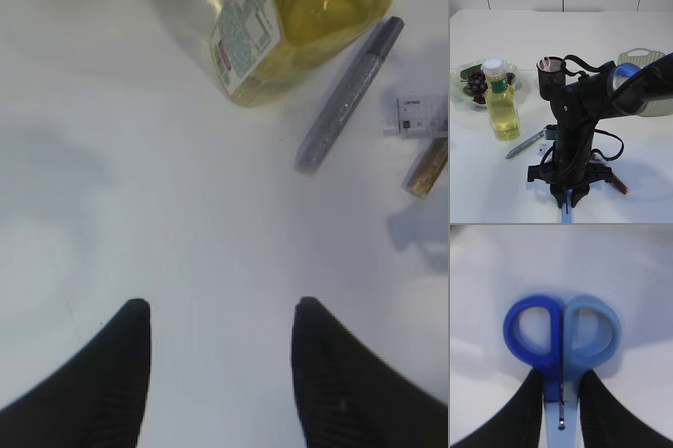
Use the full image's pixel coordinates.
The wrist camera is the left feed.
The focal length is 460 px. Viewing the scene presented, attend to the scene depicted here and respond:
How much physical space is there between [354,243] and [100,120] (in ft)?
0.645

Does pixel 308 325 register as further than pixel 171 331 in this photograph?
No

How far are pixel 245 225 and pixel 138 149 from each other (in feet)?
0.296

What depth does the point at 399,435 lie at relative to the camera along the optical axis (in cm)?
6.4

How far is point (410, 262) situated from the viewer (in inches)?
13.53

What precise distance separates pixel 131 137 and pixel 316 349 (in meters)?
0.239

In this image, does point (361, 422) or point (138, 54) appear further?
point (138, 54)

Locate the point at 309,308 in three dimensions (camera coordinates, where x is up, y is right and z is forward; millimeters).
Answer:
(-20, 21, 112)

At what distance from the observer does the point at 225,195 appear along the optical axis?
317mm

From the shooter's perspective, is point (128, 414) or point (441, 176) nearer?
point (128, 414)

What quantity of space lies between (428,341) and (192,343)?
0.574 feet

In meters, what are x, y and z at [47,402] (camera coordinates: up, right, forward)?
(-0.028, -0.028, 0.073)

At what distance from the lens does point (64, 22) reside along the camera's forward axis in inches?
11.71

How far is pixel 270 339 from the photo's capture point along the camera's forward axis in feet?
1.063

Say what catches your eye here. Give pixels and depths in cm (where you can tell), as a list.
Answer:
- silver glue pen (350,95): 32.6 cm
- clear ruler (447,115)
- gold glue pen (438,158): 34.2 cm

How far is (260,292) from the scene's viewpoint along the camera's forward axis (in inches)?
12.70

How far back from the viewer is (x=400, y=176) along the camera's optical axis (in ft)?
1.121

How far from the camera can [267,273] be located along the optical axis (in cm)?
32.3
